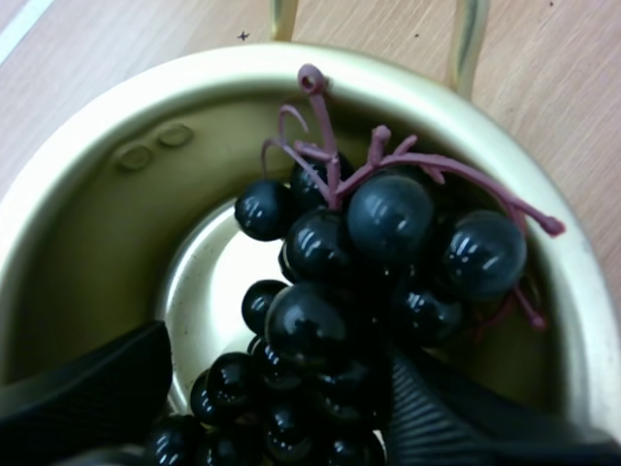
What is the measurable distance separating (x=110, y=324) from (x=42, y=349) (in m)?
0.026

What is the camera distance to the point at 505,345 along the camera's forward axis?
100mm

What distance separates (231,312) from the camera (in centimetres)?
15.8

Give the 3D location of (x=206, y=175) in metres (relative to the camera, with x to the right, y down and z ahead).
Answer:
(-0.039, -0.022, 0.137)

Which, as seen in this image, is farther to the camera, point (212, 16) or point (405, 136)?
point (212, 16)

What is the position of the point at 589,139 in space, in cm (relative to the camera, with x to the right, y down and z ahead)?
(10.9, -3.8, 14.8)

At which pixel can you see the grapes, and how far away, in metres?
[389,218], 0.079 metres

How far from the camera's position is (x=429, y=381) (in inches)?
3.01

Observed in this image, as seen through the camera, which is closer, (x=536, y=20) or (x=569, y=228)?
(x=569, y=228)

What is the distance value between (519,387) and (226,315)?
10.9 centimetres

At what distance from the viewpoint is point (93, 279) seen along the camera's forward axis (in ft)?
0.422

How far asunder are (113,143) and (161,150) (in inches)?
0.57

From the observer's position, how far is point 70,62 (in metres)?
0.191

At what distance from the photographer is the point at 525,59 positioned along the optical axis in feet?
0.508

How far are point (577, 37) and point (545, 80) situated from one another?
2.1 cm

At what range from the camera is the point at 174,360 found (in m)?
0.159

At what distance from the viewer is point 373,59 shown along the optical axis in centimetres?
9.1

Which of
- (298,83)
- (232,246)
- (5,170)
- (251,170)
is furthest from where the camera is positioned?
(5,170)
